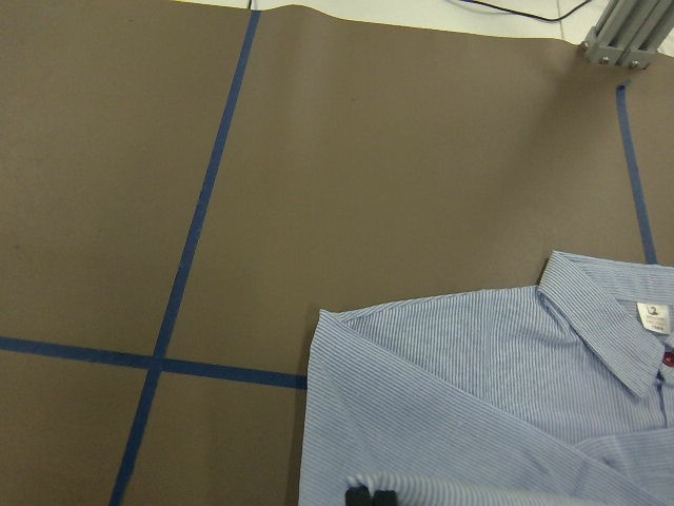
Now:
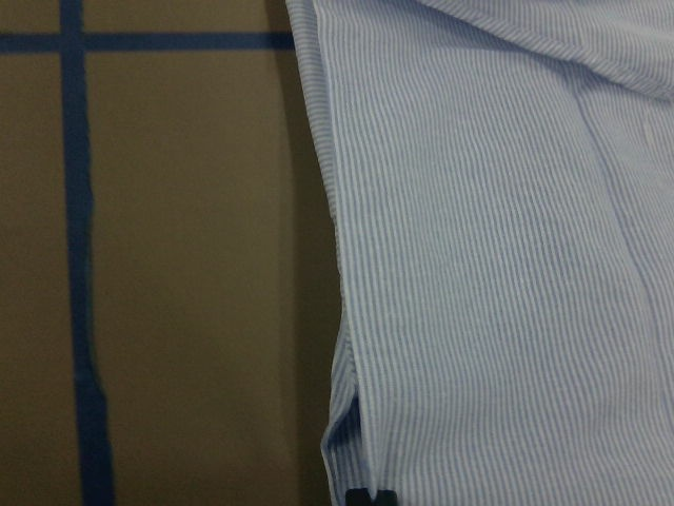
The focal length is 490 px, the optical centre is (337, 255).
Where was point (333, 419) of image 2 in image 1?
out of view
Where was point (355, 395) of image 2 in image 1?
out of view
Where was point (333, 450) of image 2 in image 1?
out of view
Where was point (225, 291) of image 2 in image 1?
out of view
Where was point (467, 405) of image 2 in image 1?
out of view
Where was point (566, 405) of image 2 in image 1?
out of view
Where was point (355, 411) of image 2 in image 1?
out of view
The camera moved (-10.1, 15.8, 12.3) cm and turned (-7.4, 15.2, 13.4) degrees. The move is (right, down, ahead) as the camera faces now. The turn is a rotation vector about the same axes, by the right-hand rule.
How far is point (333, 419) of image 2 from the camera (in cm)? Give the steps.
Same point in image 1: out of view, so can't triangulate
Depth by eye ≈ 17.5 cm
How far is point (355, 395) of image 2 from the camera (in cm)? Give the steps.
Same point in image 1: out of view, so can't triangulate
Depth by eye ≈ 17.2 cm
